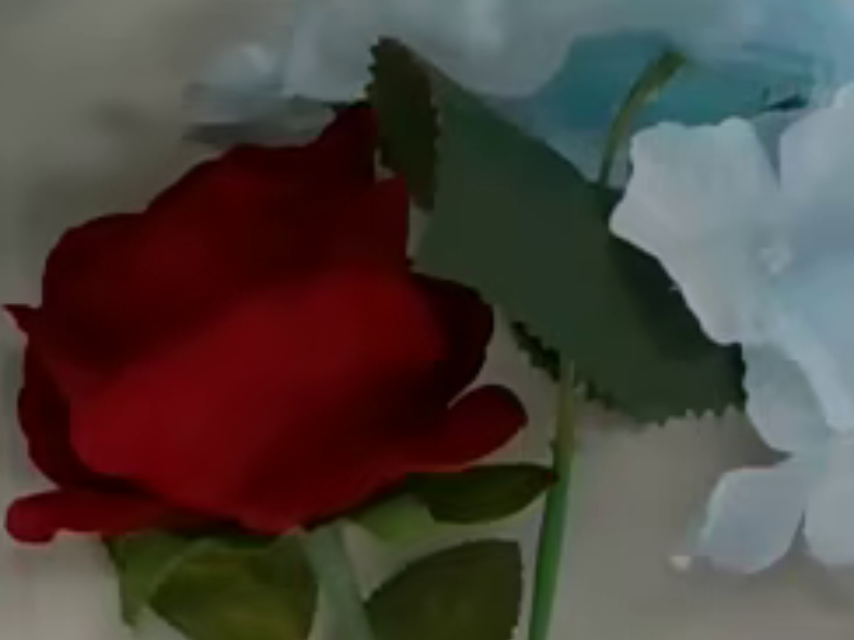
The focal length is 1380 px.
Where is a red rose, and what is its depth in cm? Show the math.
Location: (257, 333)
Edges: (164, 194), (290, 531)
Apparent size = √((290 − 164)² + (531 − 194)²) = 360 px
Real size ≈ 5.9 cm
Distance from the camera = focal length × real size ÷ apparent size = 1380 × 5.9 ÷ 360 = 22.6 cm
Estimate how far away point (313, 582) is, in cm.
28.5
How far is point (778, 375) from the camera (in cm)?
22.0
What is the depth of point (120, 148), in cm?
27.6
